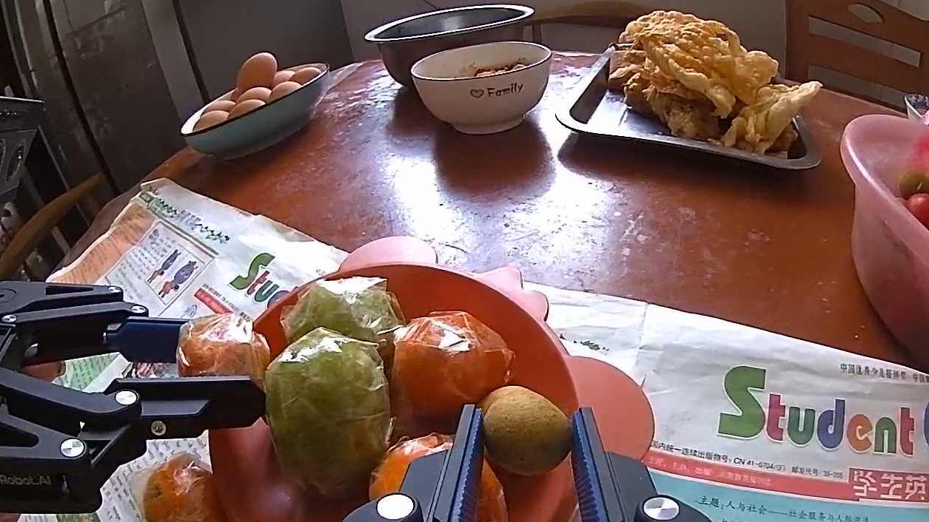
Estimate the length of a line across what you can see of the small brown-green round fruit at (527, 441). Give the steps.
Physical size ~ 2.3 cm
Edge pixels: (522, 387), (531, 475)
Size in the image = sqrt((531 - 522)**2 + (475 - 387)**2) = 88 px
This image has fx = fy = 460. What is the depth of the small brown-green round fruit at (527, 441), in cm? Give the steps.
Depth = focal length * physical size / size in the image = 460 * 2.3 / 88 = 12.0 cm
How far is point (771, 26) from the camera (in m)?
0.856
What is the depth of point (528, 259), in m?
0.237
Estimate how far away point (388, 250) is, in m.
0.207
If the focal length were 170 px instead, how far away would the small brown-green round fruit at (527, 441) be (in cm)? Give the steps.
Depth = focal length * physical size / size in the image = 170 * 2.3 / 88 = 4.4 cm
